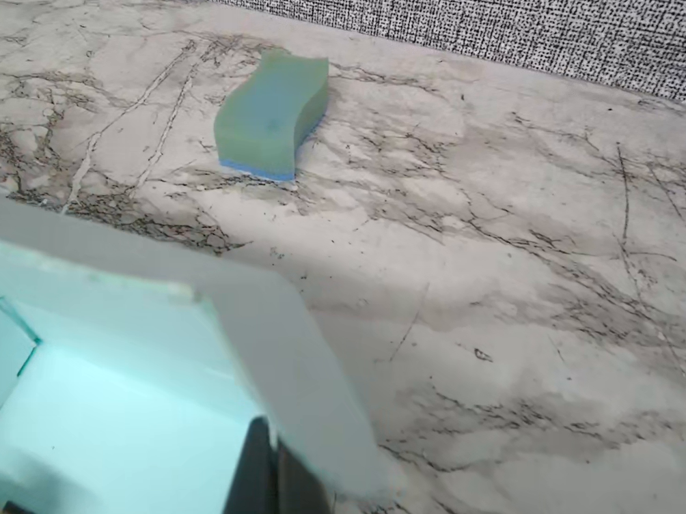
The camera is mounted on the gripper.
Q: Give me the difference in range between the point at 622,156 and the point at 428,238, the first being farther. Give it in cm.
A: about 5.7 cm
